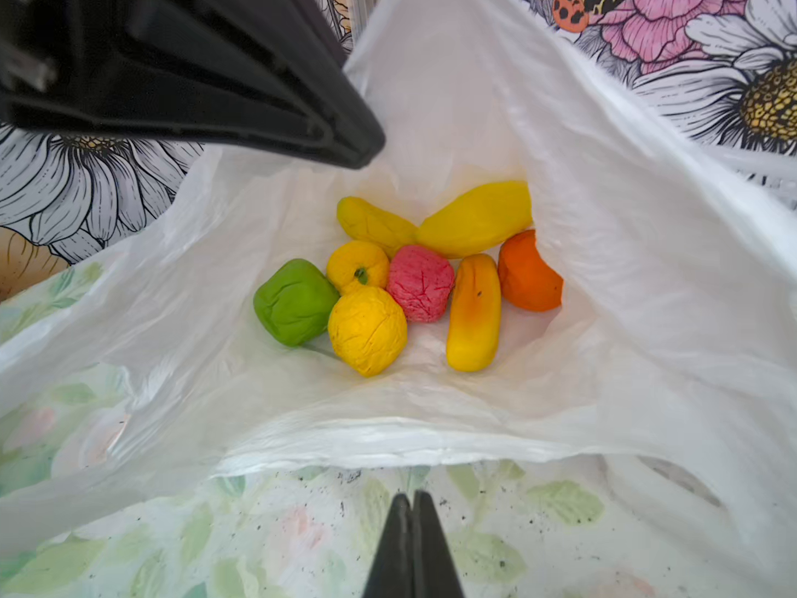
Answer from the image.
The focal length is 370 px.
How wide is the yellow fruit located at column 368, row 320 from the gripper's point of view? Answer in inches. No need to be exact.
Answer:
About 3 inches.
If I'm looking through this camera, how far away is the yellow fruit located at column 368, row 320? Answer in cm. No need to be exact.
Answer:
Somewhere near 31 centimeters.
